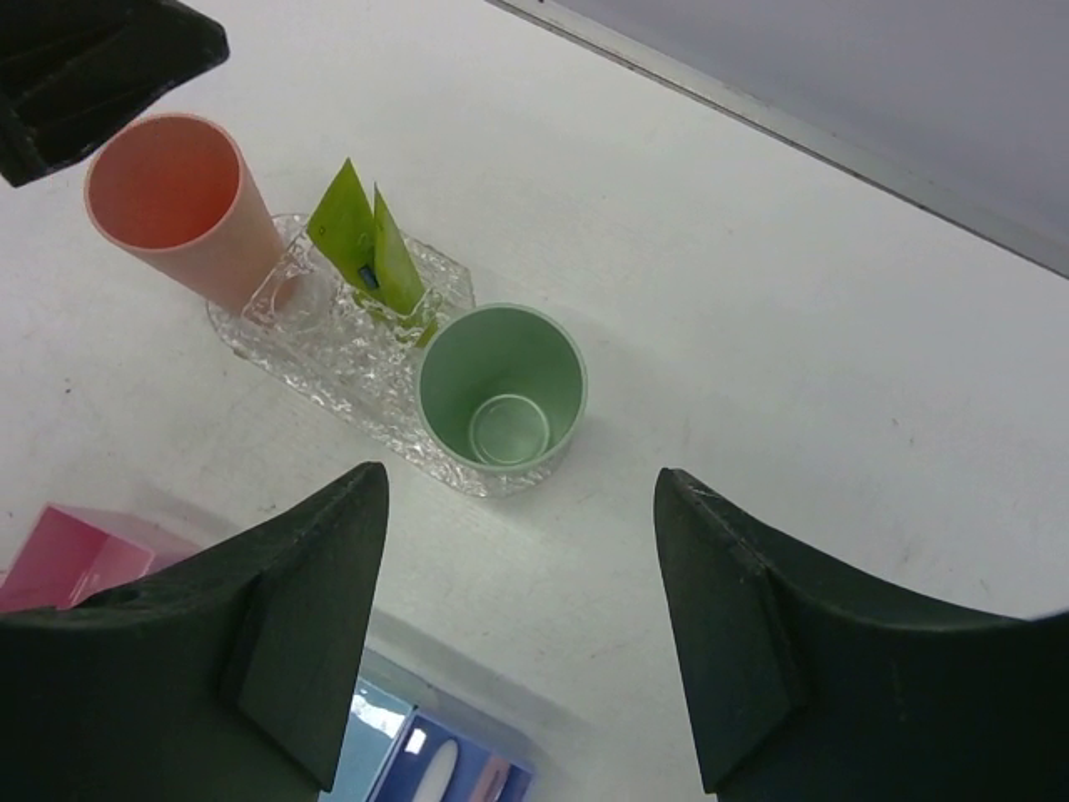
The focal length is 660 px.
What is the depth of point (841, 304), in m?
0.48
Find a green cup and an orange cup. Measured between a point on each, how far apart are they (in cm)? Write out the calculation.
Green cup: at (503, 375), depth ≈ 42.4 cm
Orange cup: at (172, 196), depth ≈ 41.4 cm
Offset across the image ≈ 23.8 cm
Depth offset = 42.4 - 41.4 = 1.0 cm
Total distance = √(offset across the image² + depth offset²) = √(23.8² + 1.0²) = 23.8 cm
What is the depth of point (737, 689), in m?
0.09
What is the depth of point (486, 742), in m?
0.36
